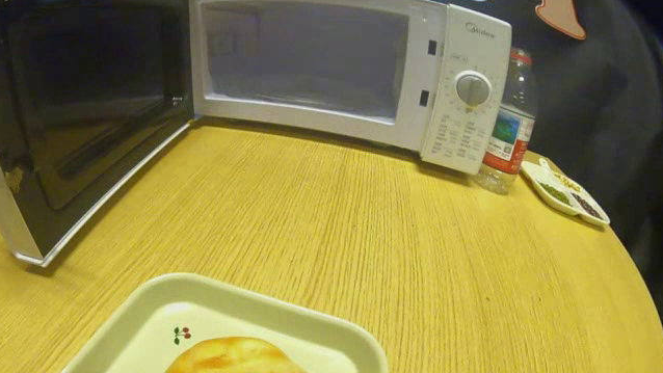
Question: Point to any tray, then give the depth in cm.
Answer: (186, 307), 18.1 cm

Question: Find which of the surface at (124, 294) and the surface at (440, 164) lies farther from the camera.
Answer: The surface at (440, 164).

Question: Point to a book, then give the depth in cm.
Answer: No book in this image.

